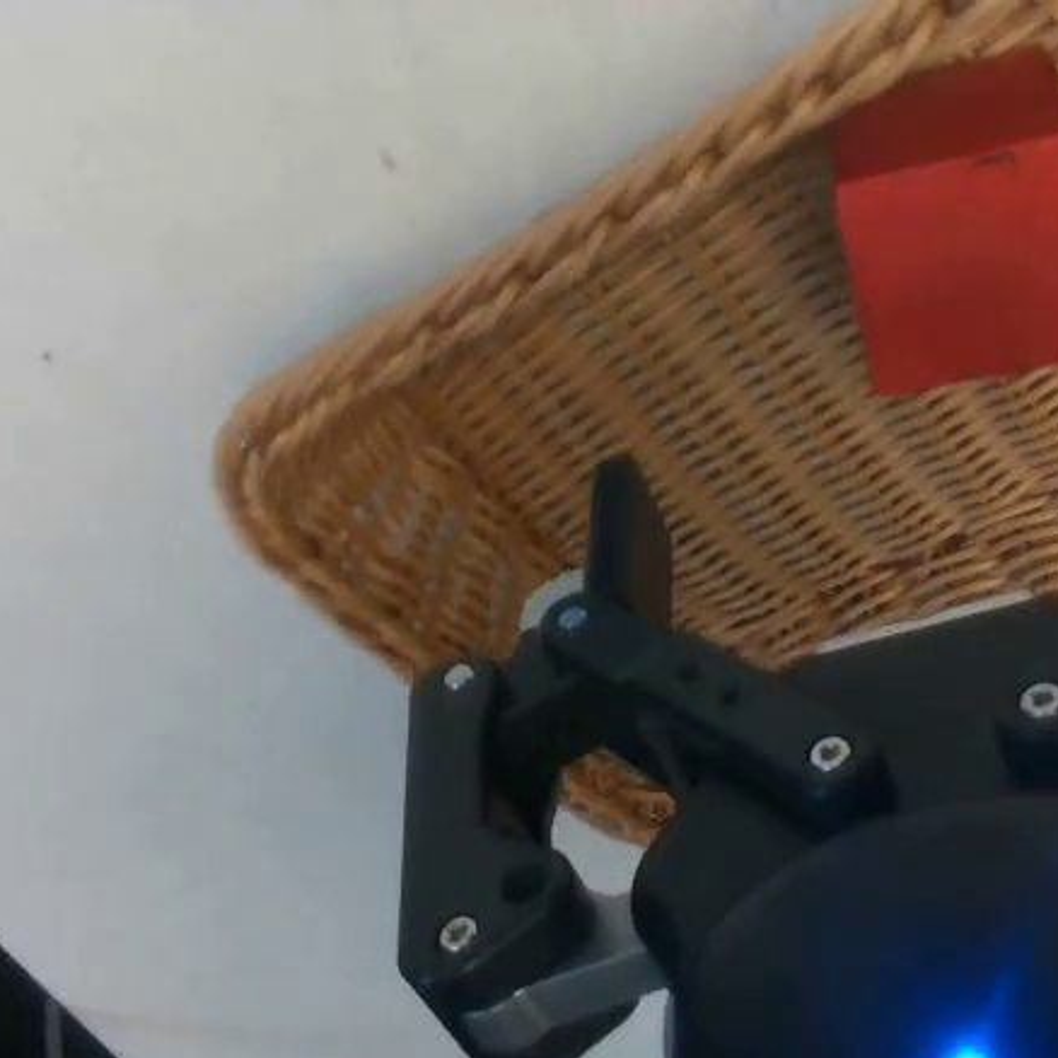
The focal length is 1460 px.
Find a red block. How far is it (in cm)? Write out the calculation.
Position in the image: (962, 170)
Endpoints: (941, 74), (999, 375)
Apparent span = √((999 − 941)² + (375 − 74)²) = 307 px
Physical span ≈ 6.5 cm
Distance = focal length × physical span / apparent span = 1460 × 6.5 / 307 = 30.9 cm
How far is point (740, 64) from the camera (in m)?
0.34
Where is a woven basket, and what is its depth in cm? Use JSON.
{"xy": [667, 324], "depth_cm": 36.7}
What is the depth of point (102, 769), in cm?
50.8
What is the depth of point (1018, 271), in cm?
29.8
